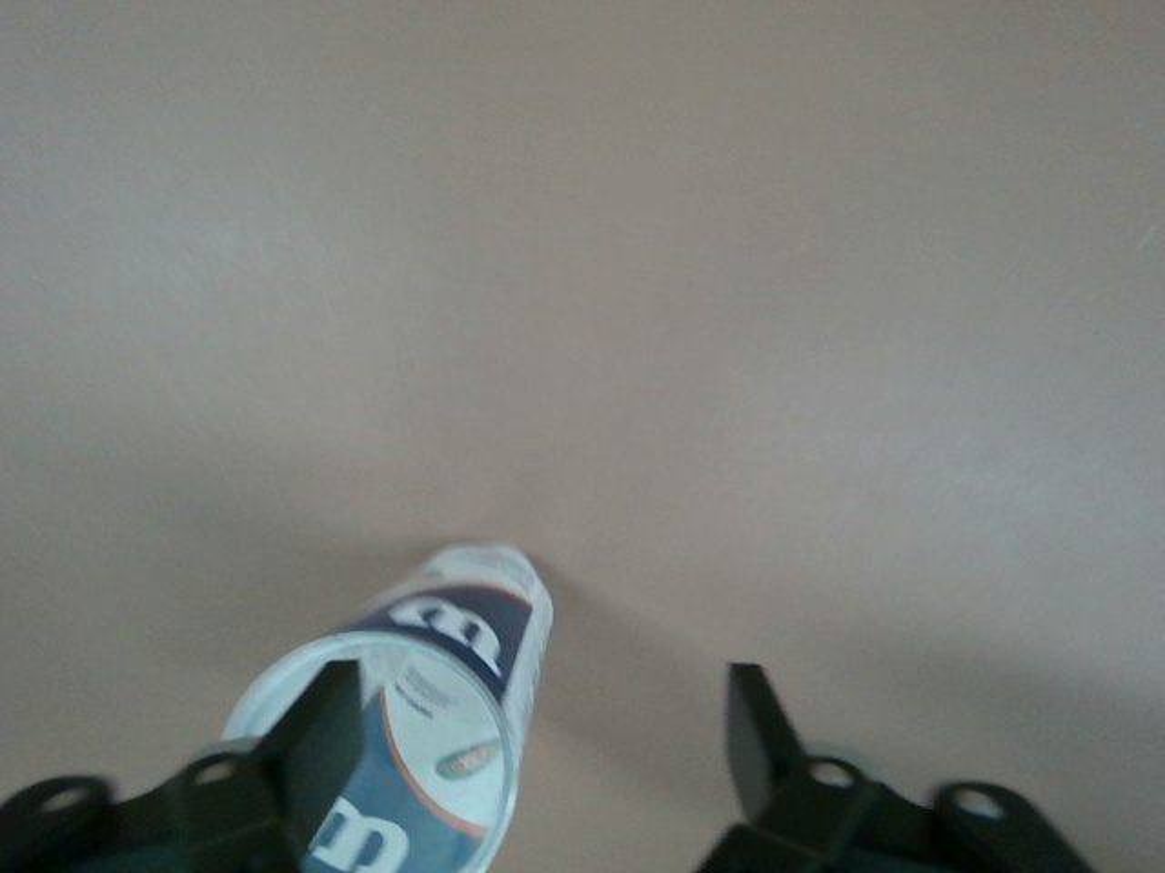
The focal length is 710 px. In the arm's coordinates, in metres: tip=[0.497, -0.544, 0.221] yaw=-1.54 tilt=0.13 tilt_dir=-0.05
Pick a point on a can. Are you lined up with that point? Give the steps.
Can: at (446, 646)
Spot straight below the gripper: (567, 573)
Error right in the picture ≈ -0.033 m
Error up in the picture ≈ 0.003 m
Picture right, in the arm's axes = (cos(yaw), sin(yaw)) = (cos(-1.54), sin(-1.54)) = (0.031, -1.000)
Picture up, in the arm's axes = (-sin(yaw), cos(yaw)) = (1.000, 0.031)
Move = error right × picture right + error up × picture up = -0.033 × (0.031, -1.000) + 0.003 × (1.000, 0.031) = (0.002, 0.033) m
Goal = tip + move = (0.497, -0.544) + (0.002, 0.033) = (0.499, -0.511) m
Length of the move = √(0.002² + 0.033²) = 0.033 m
Lined up (within 0.02 m)? 0.033 ≥ 0.02, so no
